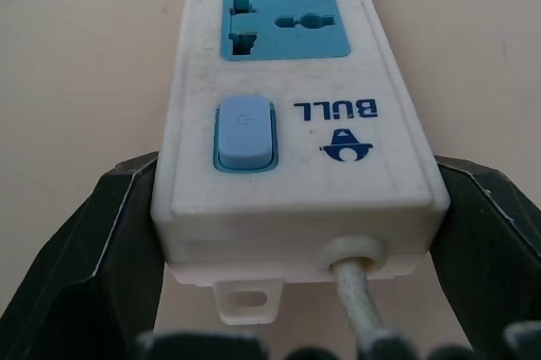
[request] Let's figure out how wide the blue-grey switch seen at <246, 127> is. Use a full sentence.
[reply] The real width of the blue-grey switch seen at <246, 127> is roughly 11 millimeters.
